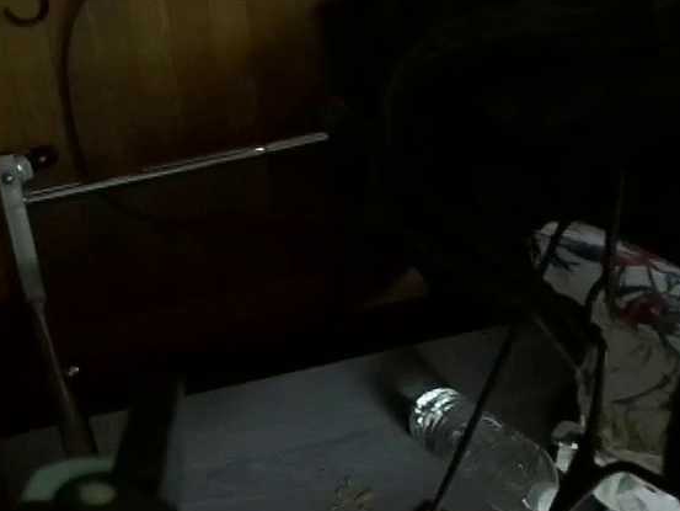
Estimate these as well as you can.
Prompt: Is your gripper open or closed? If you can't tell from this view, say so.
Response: Can't tell

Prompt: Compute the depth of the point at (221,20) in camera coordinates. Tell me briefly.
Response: Depth: 120.2 centimetres.

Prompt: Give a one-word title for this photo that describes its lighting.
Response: Dimness

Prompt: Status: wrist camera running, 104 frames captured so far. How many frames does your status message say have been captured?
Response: 104 frames

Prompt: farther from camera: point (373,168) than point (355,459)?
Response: Yes.

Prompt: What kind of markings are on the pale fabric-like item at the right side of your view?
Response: Red and blue, branch-like patterns

